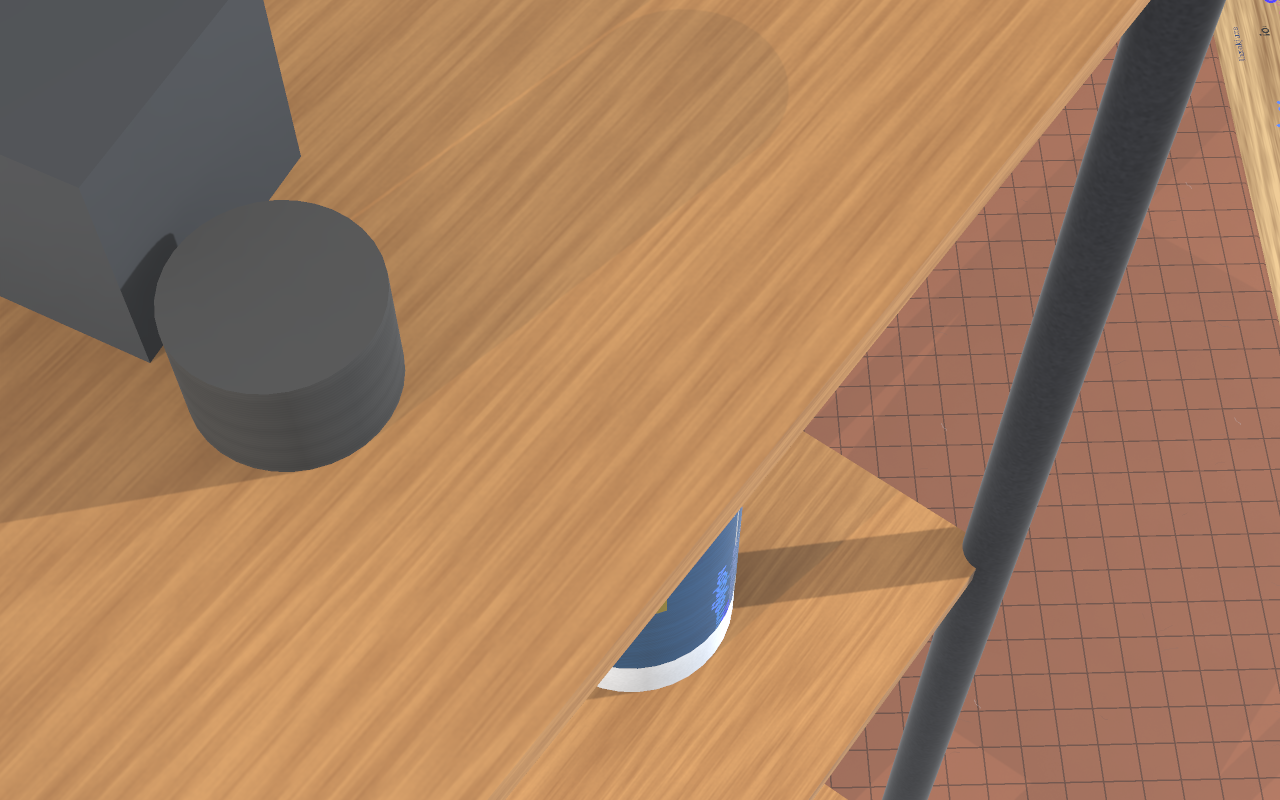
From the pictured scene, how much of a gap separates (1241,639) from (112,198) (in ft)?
2.807

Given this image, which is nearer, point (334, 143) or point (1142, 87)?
point (334, 143)

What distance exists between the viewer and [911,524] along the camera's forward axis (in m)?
0.514

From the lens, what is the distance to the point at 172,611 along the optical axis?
25.1 centimetres

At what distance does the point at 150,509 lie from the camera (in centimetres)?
25.9

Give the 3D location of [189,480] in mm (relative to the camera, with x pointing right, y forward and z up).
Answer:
(-60, 261, -11)

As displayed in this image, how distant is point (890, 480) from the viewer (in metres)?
1.047

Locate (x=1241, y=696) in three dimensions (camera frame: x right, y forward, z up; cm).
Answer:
(30.2, 98.4, -14.9)

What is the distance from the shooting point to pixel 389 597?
252 millimetres

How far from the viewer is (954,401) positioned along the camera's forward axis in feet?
3.518

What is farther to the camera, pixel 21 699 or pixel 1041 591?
pixel 1041 591

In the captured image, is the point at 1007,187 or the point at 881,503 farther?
the point at 1007,187

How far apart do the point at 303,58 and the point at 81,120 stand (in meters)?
0.062

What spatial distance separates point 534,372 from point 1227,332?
89.5 cm

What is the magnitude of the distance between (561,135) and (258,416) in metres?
0.069

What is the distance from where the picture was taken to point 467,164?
0.944 feet

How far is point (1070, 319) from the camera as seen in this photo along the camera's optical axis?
1.326ft
